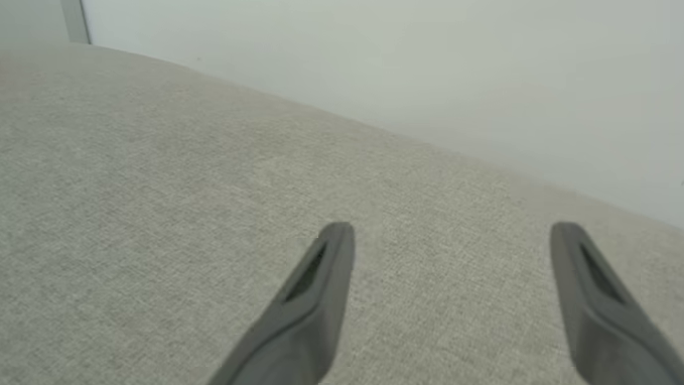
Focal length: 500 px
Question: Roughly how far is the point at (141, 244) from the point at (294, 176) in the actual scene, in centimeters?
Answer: Approximately 9.4 centimeters

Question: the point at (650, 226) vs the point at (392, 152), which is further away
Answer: The point at (392, 152)

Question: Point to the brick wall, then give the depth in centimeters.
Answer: No brick wall in view

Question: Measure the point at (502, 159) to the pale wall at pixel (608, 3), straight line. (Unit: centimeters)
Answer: Approximately 19.2 centimeters

